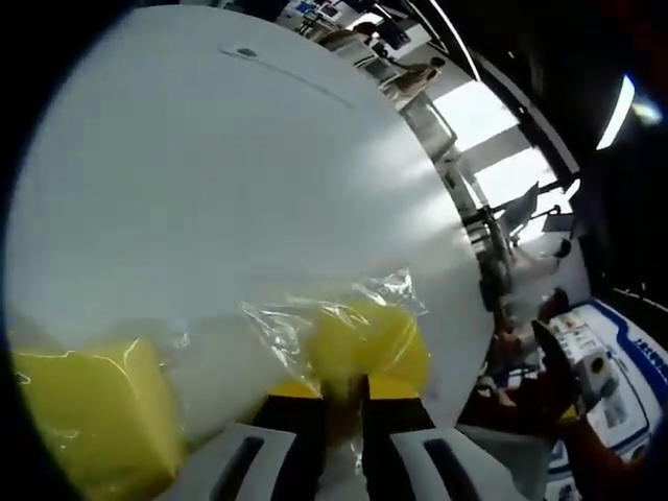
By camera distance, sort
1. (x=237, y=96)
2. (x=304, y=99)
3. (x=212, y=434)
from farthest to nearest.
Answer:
(x=304, y=99), (x=237, y=96), (x=212, y=434)

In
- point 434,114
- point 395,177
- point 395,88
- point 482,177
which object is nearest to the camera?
point 395,177

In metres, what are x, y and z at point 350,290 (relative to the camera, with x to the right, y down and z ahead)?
(0.004, 0.017, 0.172)

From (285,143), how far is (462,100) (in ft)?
16.979

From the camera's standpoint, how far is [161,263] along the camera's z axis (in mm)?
82

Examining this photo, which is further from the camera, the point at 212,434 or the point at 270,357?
the point at 270,357

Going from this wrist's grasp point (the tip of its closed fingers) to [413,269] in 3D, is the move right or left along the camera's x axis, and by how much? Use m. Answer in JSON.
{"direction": "right", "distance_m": 0.087}

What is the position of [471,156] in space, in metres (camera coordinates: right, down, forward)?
(2.450, -2.192, 3.367)

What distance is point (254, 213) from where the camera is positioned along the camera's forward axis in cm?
13.3

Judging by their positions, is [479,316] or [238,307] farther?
[479,316]

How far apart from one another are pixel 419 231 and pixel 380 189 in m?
0.093

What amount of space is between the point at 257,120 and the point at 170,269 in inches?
6.19

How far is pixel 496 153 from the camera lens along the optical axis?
302.5 centimetres

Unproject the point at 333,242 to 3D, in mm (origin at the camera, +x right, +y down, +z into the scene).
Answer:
(-9, -21, 177)

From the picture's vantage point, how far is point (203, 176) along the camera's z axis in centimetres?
11.1

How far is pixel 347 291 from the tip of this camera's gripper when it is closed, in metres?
0.056

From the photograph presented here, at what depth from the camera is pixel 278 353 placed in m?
0.113

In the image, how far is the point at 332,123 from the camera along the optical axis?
259 mm

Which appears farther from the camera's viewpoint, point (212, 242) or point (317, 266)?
point (317, 266)

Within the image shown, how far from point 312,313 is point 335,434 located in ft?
0.252

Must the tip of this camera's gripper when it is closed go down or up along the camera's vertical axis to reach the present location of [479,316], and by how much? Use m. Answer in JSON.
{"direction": "down", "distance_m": 0.065}

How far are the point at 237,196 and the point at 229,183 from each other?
12 millimetres

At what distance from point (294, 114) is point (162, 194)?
0.605 feet

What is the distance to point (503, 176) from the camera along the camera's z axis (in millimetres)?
3033

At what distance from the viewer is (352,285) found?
0.175 meters

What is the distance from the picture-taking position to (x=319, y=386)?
0.310ft

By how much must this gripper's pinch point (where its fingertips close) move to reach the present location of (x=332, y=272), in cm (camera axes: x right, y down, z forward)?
(-0.7, -4.7, 4.0)
